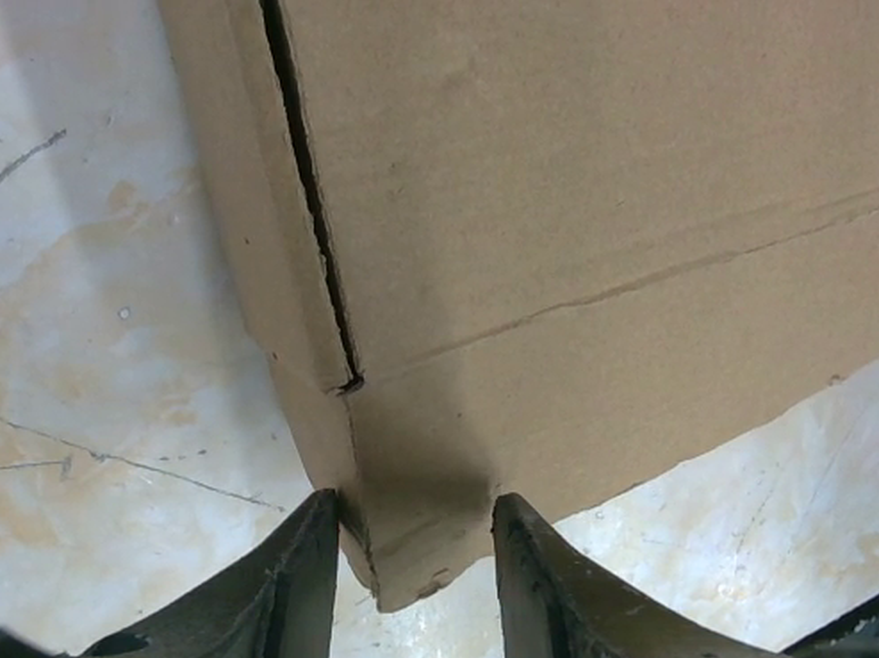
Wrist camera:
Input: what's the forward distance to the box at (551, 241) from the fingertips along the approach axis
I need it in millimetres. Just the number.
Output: 27
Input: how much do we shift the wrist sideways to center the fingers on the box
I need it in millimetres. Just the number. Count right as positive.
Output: 23
